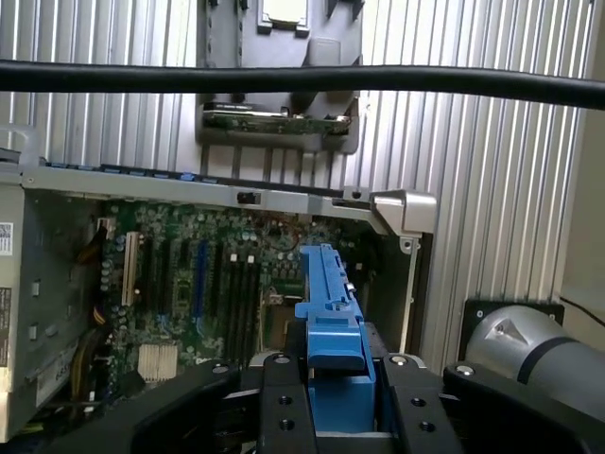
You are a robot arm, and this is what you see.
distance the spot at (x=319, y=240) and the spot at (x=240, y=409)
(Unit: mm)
My estimate is 382 millimetres.
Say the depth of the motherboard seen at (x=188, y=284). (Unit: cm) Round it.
Maybe 46 centimetres.
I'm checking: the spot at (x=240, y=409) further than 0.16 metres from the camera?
No.
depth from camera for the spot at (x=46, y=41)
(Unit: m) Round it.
The spot at (x=46, y=41) sits about 0.43 metres away.
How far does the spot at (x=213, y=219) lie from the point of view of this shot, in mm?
Somewhere near 457 millimetres.
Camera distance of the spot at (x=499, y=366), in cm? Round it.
Estimated at 49 centimetres.
